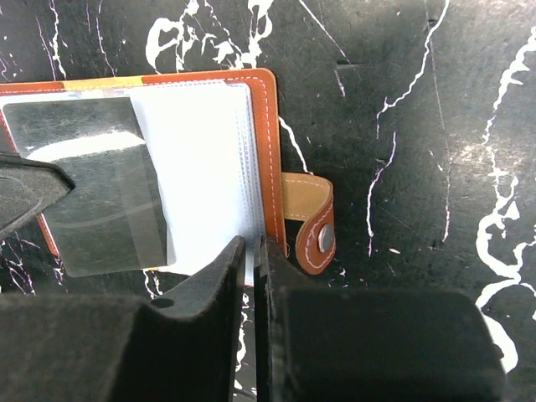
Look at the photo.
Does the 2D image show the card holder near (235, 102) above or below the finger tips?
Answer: Above.
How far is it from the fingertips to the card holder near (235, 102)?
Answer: About 0.061 m.
